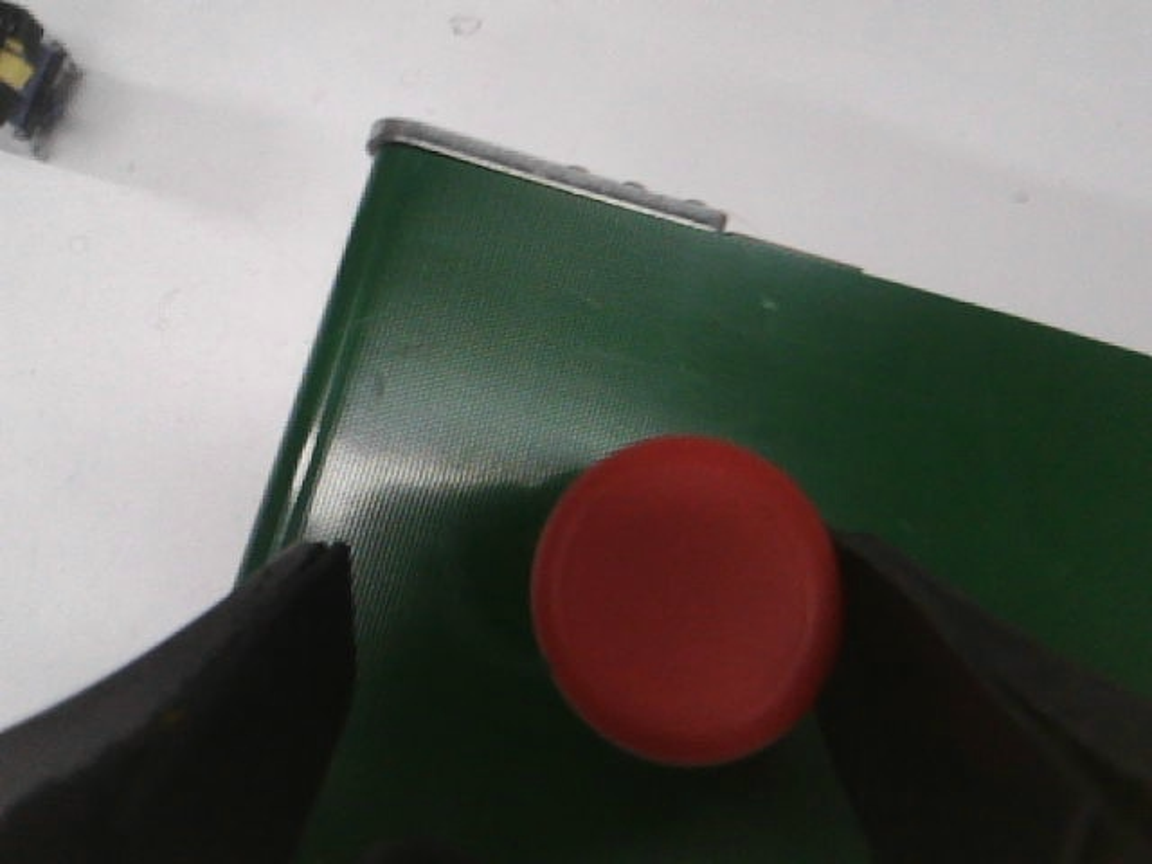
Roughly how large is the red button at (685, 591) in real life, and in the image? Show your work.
Real size ≈ 3.9 cm
Edges: (685, 436), (685, 764)
Apparent size = 764 - 436 = 328 px
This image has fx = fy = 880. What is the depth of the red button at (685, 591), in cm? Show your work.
Depth = focal length · real size / apparent size = 880 · 3.9 / 328 = 10.5 cm
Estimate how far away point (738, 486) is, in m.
0.108
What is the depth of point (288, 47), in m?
0.264
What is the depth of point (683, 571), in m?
0.106
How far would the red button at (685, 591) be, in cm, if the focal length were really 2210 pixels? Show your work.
Depth = focal length · real size / apparent size = 2210 · 3.9 / 328 = 26.3 cm
